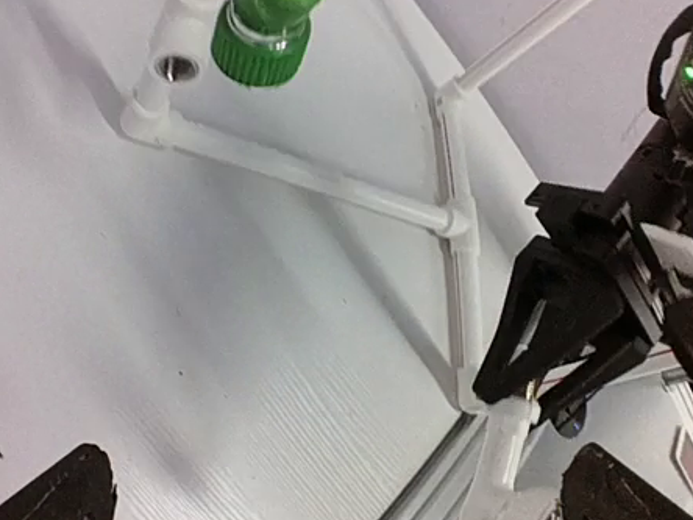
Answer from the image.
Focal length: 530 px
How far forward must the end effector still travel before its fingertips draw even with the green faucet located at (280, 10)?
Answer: 10.1 centimetres
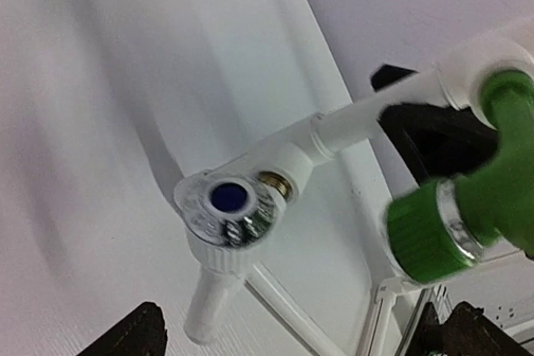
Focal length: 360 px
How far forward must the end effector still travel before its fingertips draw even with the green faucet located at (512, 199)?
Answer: 2.0 centimetres
